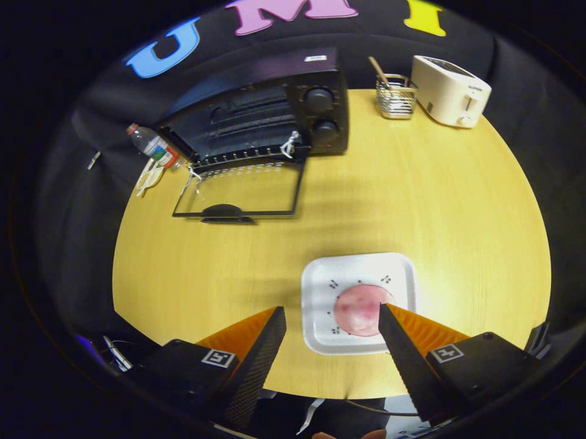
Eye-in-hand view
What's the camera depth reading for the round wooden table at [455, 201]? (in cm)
23.6cm
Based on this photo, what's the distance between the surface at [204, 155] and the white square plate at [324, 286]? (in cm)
41.1cm
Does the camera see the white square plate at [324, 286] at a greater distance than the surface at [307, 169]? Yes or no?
no
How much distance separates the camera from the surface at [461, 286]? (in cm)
18.8cm
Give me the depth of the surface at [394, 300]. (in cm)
21.5cm
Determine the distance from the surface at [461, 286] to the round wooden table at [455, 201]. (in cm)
15.9cm
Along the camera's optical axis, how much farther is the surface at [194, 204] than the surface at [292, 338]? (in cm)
17.0cm
